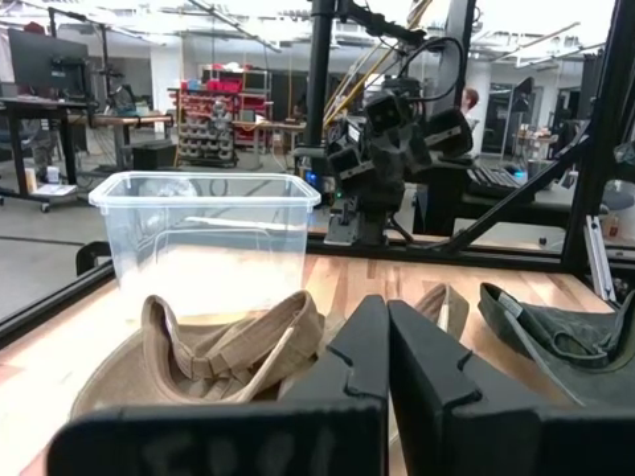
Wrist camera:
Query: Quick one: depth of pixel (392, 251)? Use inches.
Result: 29.4
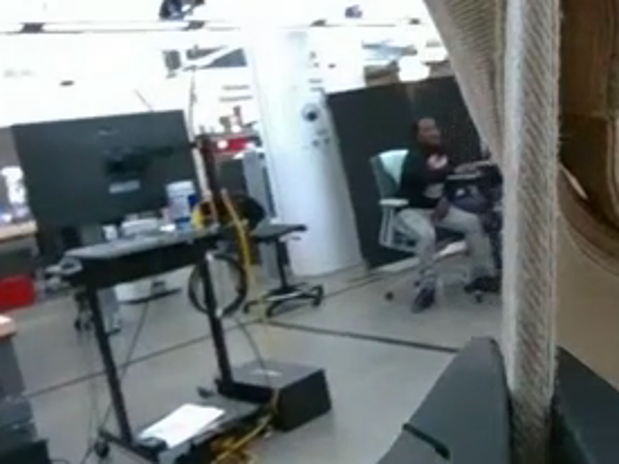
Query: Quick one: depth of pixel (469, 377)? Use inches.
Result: 3.5
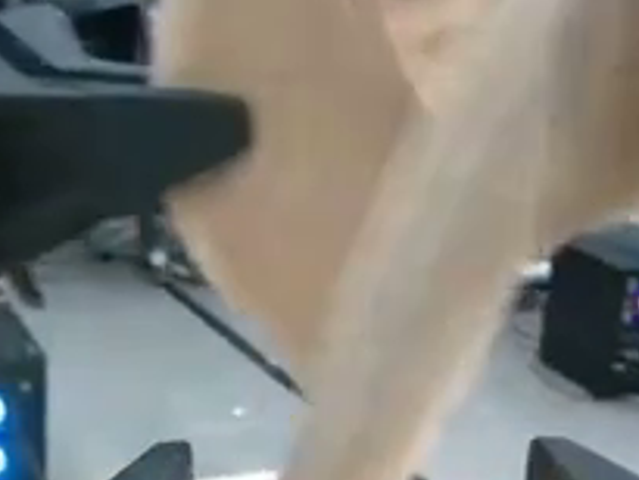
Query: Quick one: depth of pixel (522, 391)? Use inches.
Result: 149.6
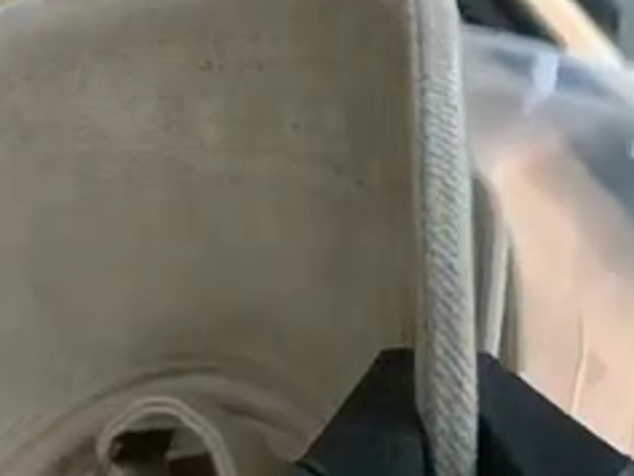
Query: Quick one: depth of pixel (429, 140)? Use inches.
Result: 3.7
